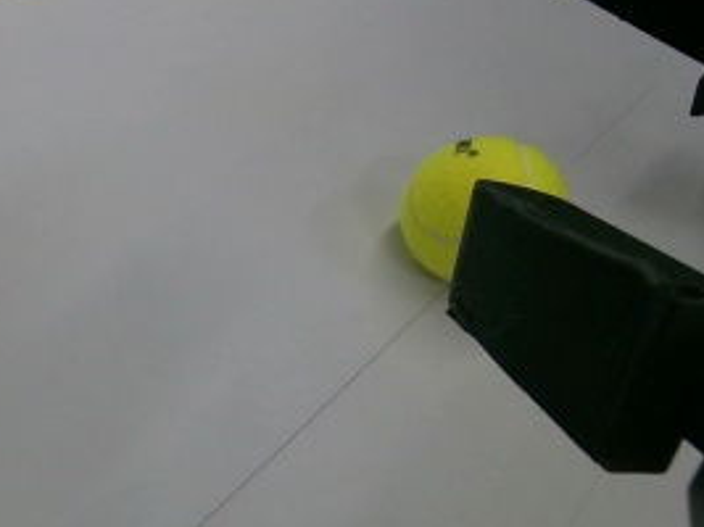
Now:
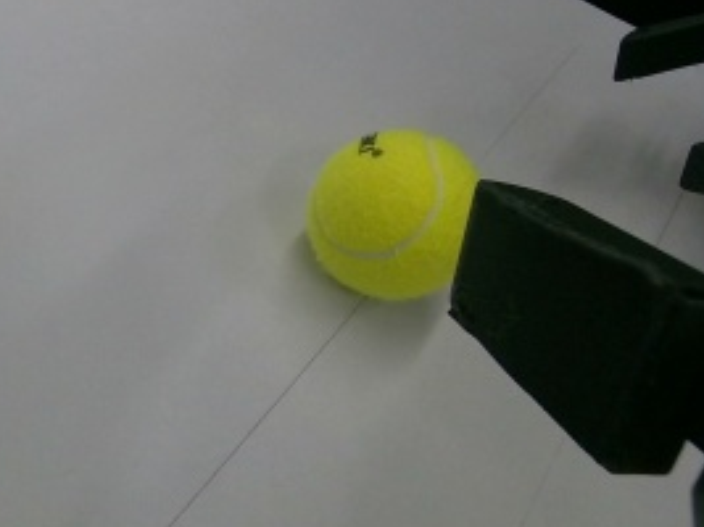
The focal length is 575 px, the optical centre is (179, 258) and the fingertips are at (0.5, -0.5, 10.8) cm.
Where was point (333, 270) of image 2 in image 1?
[421, 256]
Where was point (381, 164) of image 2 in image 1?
[476, 163]
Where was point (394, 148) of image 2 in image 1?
[488, 151]
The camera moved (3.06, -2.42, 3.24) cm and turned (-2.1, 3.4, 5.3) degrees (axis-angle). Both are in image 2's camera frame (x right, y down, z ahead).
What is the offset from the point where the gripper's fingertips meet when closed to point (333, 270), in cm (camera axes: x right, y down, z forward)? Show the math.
Match in image 1: (421, 256)
Lens distortion: small
Without the rotation = (421, 256) rotated by (2.1, -3.4, -5.3) degrees = (380, 215)
Shift in y = 215 - 270 = -55 px
Pixels from centre = 215 - 258 = -43 px
Depth = (focal length * move down - pixels from centre * move ahead) / shift = (575 * (-2.42) - (-43) * 3.24) / (-55) = (-1391.5 - (-139.32)) / (-55) = -1252.18 / (-55) = 22.8 cm
Right of the camera = (x - centre x) * depth / focal length = (333 - 179) * 22.8 / 575 = 6.1 cm
Down from the camera = (y - centre y) * depth / focal length = (270 - 258) * 22.8 / 575 = 0.5 cm
Offset = (right, down, depth) - fingertips = (6.1, 0.5, 22.8) - (0.5, -0.5, 10.8) = (5.6, 1.0, 12.0) cm
Between the fingers? no
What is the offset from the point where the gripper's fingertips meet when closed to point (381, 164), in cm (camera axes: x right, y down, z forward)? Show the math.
Match in image 1: (476, 163)
Lens distortion: small
Without the rotation = (476, 163) rotated by (2.1, -3.4, -5.3) degrees = (425, 119)
Shift in y = 119 - 164 = -45 px
Pixels from centre = 119 - 258 = -139 px
Depth = (focal length * move down - pixels from centre * move ahead) / shift = (575 * (-2.42) - (-139) * 3.24) / (-45) = (-1391.5 - (-450.36)) / (-45) = -941.14 / (-45) = 20.9 cm
Right of the camera = (x - centre x) * depth / focal length = (381 - 179) * 20.9 / 575 = 7.3 cm
Down from the camera = (y - centre y) * depth / focal length = (164 - 258) * 20.9 / 575 = -3.4 cm
Offset = (right, down, depth) - fingertips = (7.3, -3.4, 20.9) - (0.5, -0.5, 10.8) = (6.8, -2.9, 10.1) cm
Between the fingers? no
